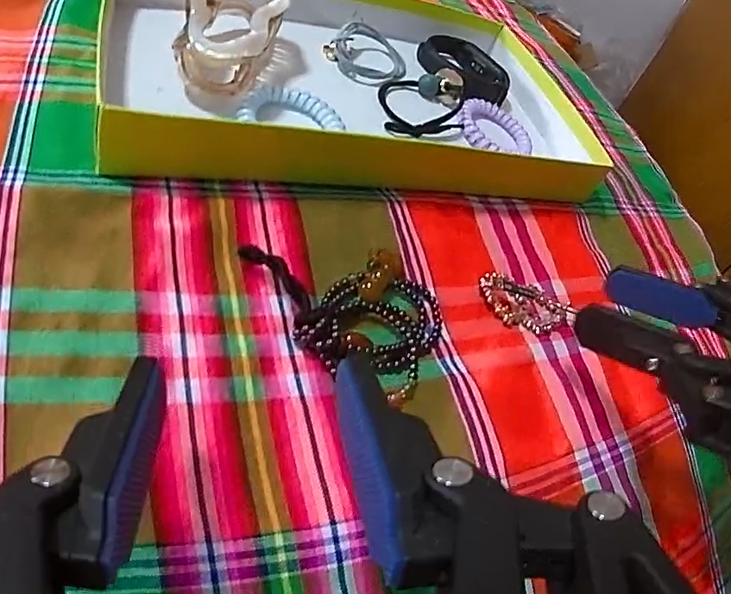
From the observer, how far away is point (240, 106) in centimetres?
22.3

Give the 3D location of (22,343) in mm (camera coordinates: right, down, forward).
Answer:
(-104, 17, 138)

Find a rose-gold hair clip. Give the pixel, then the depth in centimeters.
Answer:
(519, 302), 24.2 centimeters

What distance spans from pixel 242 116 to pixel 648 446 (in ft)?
0.815

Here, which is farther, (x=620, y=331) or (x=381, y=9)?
(x=381, y=9)

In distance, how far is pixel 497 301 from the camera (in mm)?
235

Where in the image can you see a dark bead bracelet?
(368, 323)

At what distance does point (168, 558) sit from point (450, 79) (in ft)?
0.933

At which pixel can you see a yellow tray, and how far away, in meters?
(342, 159), 0.215 meters

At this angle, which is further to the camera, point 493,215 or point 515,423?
point 493,215

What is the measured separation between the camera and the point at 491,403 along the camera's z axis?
7.91 inches

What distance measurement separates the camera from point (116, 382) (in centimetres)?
14.8

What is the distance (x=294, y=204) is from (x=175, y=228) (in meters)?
0.051

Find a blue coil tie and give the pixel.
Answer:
(293, 102)

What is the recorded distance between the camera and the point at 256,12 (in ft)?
0.751

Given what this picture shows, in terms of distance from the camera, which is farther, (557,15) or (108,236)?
(557,15)

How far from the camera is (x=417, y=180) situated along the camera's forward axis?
24.3cm

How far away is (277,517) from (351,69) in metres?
0.235

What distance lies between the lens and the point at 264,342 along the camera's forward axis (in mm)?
179

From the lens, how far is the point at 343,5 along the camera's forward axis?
0.307m

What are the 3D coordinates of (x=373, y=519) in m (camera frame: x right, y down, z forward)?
(0.003, 0.039, 0.088)
